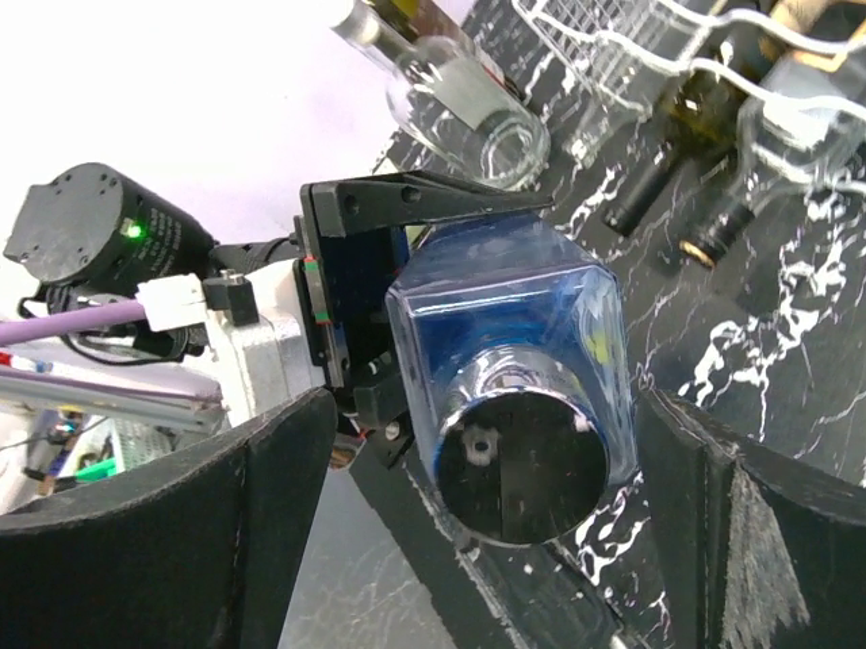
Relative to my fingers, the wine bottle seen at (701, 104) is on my right.
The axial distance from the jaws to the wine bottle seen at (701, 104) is 0.315m.
